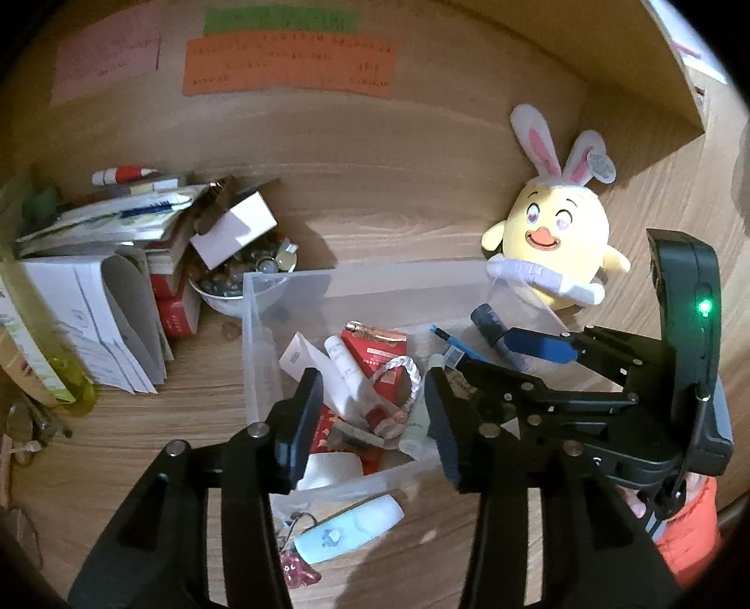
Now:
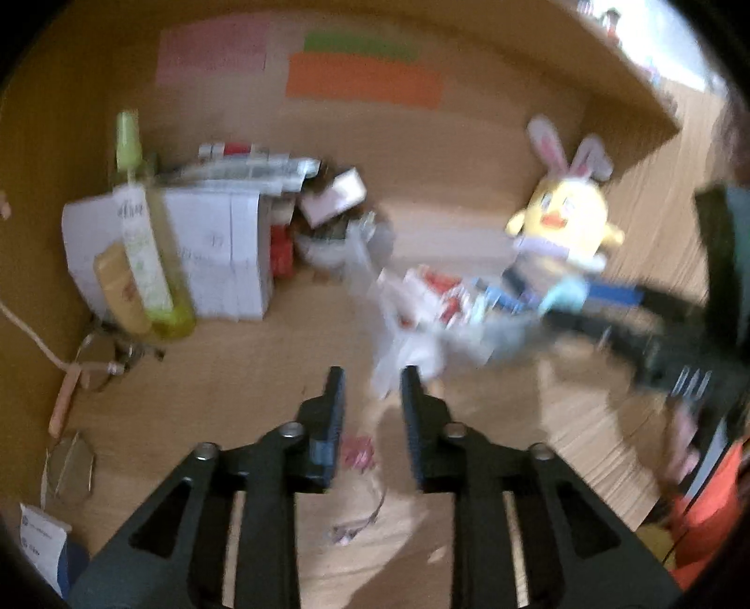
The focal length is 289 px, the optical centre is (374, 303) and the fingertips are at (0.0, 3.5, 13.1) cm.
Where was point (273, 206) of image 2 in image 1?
[147, 255]
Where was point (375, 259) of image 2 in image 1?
[283, 311]
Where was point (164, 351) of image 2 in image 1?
[71, 428]
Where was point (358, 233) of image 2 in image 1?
[252, 283]
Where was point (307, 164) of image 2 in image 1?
[177, 199]
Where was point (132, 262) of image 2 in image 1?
[16, 343]
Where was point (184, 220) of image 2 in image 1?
[47, 290]
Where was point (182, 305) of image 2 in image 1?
[75, 379]
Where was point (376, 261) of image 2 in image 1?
[284, 314]
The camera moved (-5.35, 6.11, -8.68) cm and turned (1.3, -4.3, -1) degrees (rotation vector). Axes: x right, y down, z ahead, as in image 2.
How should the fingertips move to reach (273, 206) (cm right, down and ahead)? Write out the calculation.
In image 1: (147, 255)
Lens distortion: too large to triangulate
Estimated depth ~ 26.6 cm
Right of the camera ~ -10.2 cm
Down from the camera ~ -9.7 cm
Offset = (right, down, depth) - fingertips = (-10.2, -9.7, 26.6) - (0.0, 3.5, 13.1) = (-10.2, -13.2, 13.5) cm
Would the fingertips close on that exact spot? no
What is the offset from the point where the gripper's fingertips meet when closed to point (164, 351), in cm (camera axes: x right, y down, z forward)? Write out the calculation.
In image 1: (71, 428)
Lens distortion: too large to triangulate
Estimated depth ~ 22.6 cm
Right of the camera ~ -20.7 cm
Down from the camera ~ 4.7 cm
Offset = (right, down, depth) - fingertips = (-20.7, 4.7, 22.6) - (0.0, 3.5, 13.1) = (-20.7, 1.2, 9.5) cm
Would the fingertips close on that exact spot? no
